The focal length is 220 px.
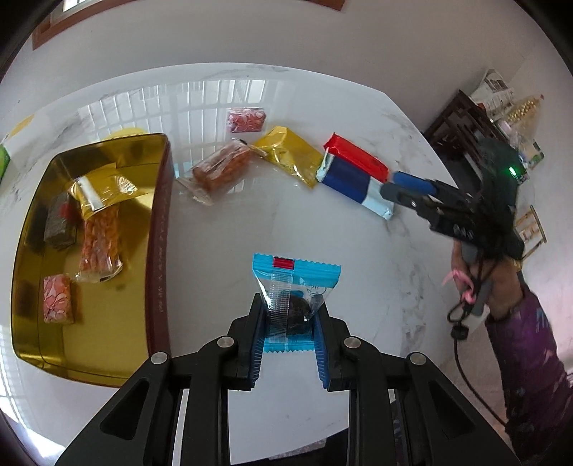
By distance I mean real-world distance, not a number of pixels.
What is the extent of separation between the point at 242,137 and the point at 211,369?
296 millimetres

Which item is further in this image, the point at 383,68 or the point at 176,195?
the point at 383,68

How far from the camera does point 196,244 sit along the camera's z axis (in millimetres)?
205

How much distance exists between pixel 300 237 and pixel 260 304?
0.143 meters

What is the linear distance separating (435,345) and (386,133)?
42.9 centimetres

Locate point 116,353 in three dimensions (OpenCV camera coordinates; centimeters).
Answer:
(-15.5, 10.1, 13.7)

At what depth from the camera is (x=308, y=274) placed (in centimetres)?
10.1

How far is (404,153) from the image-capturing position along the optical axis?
40.0cm

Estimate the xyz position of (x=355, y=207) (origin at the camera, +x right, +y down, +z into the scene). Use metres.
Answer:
(0.092, -0.048, 0.282)

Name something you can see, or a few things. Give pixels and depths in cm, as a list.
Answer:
- glossy white marble desk [222,229]: 21.9 cm
- rectangular tin [158,251]: 15.8 cm

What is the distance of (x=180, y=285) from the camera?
18.3cm

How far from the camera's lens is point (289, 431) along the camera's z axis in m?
0.149

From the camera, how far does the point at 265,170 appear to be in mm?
266

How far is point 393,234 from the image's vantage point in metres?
0.282

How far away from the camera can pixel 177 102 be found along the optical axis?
0.292 metres

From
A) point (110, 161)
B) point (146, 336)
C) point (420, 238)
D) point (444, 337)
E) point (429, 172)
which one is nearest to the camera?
point (146, 336)

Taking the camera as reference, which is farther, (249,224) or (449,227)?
(249,224)

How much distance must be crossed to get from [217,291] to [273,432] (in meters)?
0.145
